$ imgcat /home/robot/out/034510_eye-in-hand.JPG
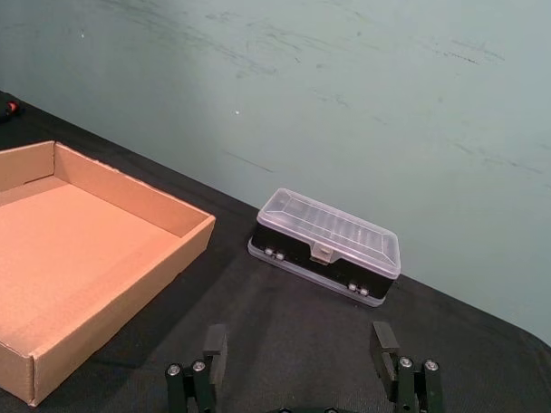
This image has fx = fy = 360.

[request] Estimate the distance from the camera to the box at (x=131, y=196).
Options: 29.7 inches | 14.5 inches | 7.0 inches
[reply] 14.5 inches
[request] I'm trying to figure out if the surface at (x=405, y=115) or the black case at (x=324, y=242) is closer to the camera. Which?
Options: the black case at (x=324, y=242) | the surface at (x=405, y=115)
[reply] the black case at (x=324, y=242)
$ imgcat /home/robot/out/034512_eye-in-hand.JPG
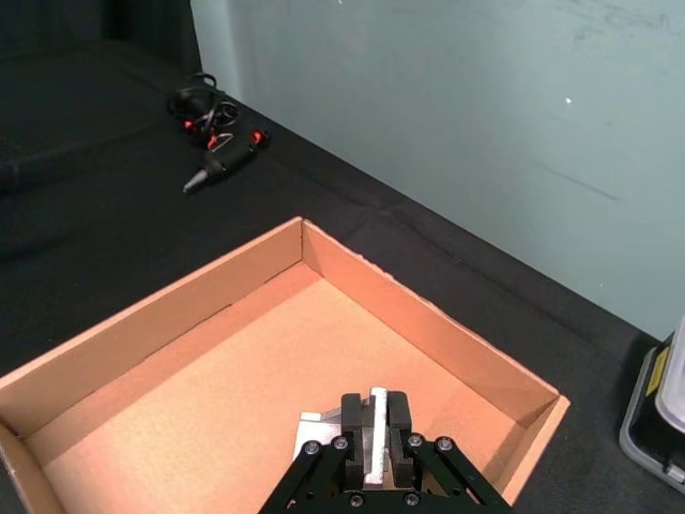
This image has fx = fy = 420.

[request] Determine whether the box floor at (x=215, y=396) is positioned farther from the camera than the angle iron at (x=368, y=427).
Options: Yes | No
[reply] Yes
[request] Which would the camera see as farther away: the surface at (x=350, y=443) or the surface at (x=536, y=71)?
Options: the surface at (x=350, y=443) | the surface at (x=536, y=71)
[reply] the surface at (x=536, y=71)
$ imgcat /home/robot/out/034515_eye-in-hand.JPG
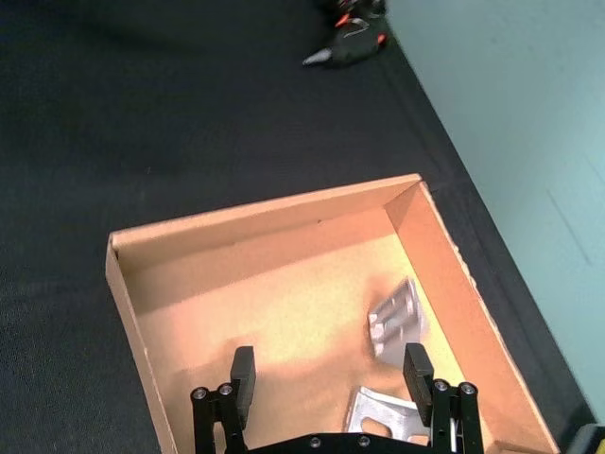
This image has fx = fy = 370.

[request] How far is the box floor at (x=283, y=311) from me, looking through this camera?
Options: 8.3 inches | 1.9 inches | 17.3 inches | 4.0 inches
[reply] 8.3 inches
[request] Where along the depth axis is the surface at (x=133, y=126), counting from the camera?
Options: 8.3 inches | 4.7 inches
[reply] 8.3 inches
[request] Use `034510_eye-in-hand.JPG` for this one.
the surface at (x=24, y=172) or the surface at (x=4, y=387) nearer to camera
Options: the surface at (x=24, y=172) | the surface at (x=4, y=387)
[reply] the surface at (x=4, y=387)
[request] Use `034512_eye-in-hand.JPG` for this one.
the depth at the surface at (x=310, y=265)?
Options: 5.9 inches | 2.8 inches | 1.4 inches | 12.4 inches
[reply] 12.4 inches
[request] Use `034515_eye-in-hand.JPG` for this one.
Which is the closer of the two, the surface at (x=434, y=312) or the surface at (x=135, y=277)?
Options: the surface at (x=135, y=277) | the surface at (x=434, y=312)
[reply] the surface at (x=135, y=277)
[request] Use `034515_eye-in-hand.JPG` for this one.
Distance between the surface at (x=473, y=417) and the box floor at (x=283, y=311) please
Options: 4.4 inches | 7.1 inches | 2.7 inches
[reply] 4.4 inches
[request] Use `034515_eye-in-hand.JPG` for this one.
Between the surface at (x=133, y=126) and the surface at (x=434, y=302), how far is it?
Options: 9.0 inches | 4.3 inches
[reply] 9.0 inches
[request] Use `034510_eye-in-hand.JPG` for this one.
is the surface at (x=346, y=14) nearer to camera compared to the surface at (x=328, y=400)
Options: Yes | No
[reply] No
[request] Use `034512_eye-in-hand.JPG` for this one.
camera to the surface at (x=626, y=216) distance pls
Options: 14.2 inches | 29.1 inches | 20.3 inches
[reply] 20.3 inches
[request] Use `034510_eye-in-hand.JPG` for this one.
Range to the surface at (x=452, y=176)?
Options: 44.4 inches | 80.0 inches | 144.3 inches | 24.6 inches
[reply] 24.6 inches
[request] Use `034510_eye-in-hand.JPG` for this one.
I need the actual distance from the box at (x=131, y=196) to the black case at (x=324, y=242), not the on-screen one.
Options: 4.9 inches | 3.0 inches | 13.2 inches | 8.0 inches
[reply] 8.0 inches
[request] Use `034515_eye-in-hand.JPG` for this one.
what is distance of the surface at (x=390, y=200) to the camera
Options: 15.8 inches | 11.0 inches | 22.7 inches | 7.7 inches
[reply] 11.0 inches
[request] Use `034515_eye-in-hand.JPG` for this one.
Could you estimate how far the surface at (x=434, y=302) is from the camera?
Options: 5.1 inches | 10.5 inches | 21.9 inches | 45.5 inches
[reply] 10.5 inches
